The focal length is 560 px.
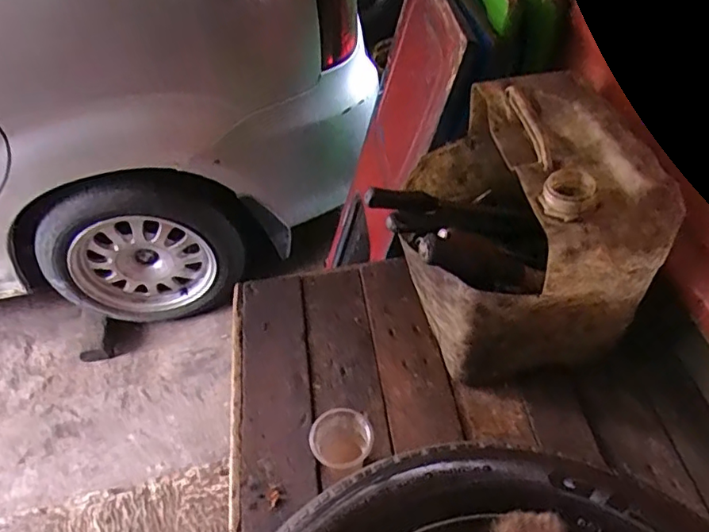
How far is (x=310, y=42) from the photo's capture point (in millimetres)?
1351

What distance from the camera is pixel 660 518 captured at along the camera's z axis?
0.49 metres

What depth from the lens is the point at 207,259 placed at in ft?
5.53

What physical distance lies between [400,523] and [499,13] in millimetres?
669

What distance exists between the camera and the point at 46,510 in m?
1.31

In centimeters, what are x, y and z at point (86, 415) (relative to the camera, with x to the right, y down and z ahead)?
(-76.8, 42.9, 160.3)

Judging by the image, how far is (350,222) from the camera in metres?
1.34

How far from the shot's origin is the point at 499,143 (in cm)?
71.7

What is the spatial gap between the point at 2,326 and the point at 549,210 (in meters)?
1.84

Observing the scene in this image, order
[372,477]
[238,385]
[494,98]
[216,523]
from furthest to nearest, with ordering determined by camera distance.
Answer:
[216,523] → [238,385] → [494,98] → [372,477]

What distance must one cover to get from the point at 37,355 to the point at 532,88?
166.8 cm

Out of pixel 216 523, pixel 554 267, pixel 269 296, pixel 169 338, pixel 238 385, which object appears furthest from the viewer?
pixel 169 338

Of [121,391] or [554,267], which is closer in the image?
[554,267]

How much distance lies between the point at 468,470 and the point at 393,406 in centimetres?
24.7

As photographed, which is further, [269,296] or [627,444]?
[269,296]

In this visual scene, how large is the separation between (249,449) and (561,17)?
0.74 metres

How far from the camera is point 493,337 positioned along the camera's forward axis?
2.278 feet

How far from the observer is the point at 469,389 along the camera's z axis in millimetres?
773

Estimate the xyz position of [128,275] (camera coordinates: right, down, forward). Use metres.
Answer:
(-0.673, 0.030, 1.667)

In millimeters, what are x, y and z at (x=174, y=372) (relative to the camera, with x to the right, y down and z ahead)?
(-540, 321, 1680)

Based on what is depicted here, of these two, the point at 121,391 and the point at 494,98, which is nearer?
the point at 494,98

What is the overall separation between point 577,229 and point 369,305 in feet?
1.26

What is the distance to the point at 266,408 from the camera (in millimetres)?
774
